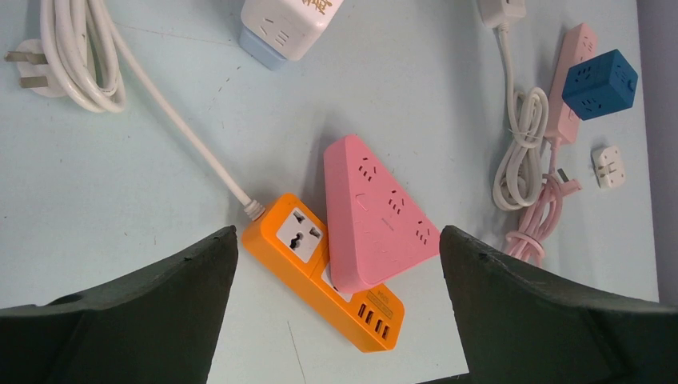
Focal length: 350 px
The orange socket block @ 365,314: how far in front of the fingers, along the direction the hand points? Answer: 2.5 centimetres
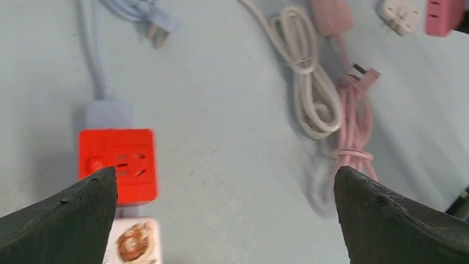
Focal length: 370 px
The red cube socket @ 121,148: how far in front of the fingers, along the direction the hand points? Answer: 9.6 centimetres
